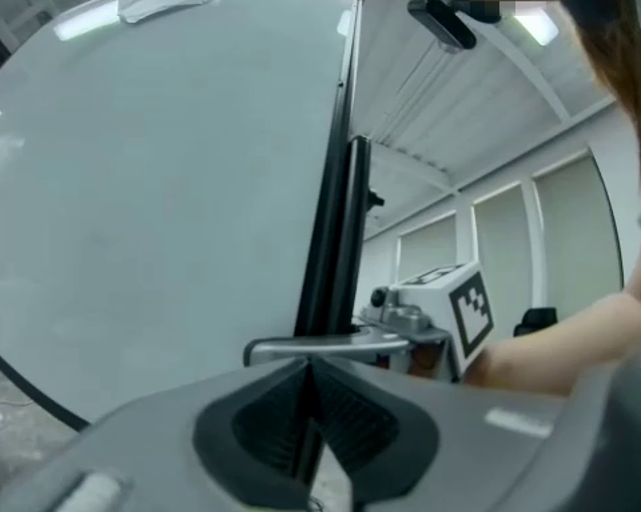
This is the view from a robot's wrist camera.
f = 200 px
How much distance separates the camera from the point at (378, 279)? A rough figure will do. Don't use digits.

one hundred fifty-four inches

Please estimate how far the point at (378, 279) lies from the point at (190, 275). A rough figure will do. Don't use digits.

one hundred fifty-eight inches

What's the camera's distance to the point at (307, 206)? A rough figure will do. Don't use digits.

six inches

dist the point at (183, 219) to the point at (196, 248)? A rough figure will do. Don't use digits.

one inch

